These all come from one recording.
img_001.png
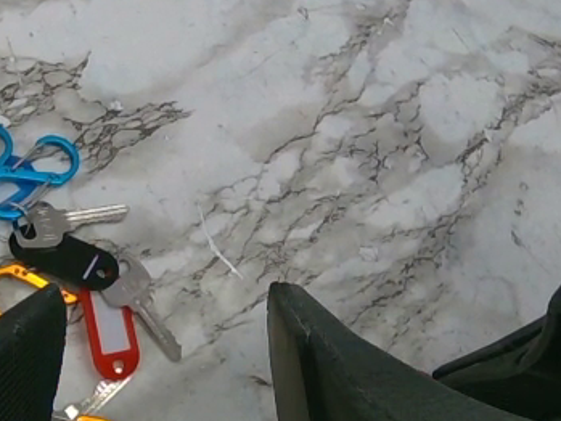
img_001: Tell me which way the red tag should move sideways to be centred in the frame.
right
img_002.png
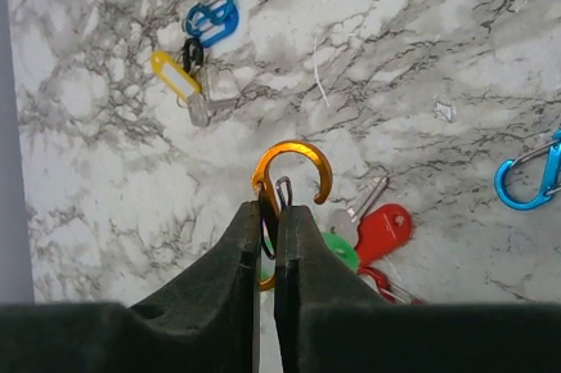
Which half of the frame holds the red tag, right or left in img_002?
right
